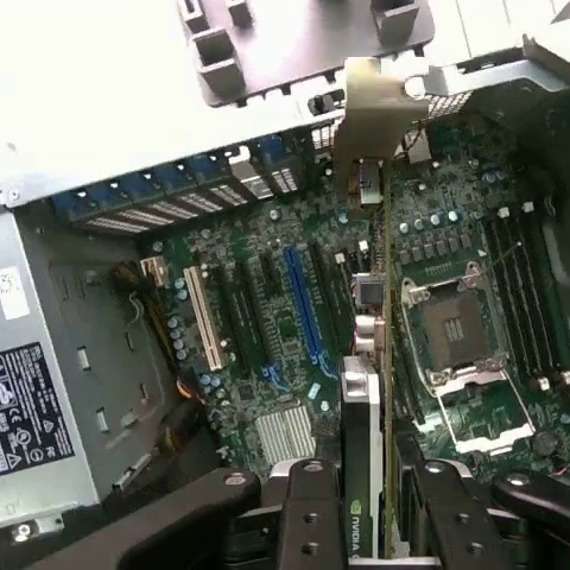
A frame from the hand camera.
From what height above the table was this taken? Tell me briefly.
The camera is 15.9 inches above the table.
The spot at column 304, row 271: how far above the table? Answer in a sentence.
The spot at column 304, row 271 is 0.7 inches above the table.
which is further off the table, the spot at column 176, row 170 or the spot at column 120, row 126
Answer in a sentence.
Of the spot at column 176, row 170 and the spot at column 120, row 126, the spot at column 176, row 170 is higher.
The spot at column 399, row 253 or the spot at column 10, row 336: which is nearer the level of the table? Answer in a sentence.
The one that's lower is the spot at column 399, row 253.
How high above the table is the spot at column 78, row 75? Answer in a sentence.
Relative to the table, the height of the spot at column 78, row 75 is 0.0 inches.
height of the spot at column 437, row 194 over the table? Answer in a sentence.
Measured up from the table, the spot at column 437, row 194 is at 0.7 inches.
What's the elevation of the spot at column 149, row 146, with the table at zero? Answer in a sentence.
Measured up from the table, the spot at column 149, row 146 is at 6.6 inches.
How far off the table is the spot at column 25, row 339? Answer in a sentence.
Measured up from the table, the spot at column 25, row 339 is at 6.2 inches.
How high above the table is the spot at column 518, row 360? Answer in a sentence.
Measured up from the table, the spot at column 518, row 360 is at 0.6 inches.
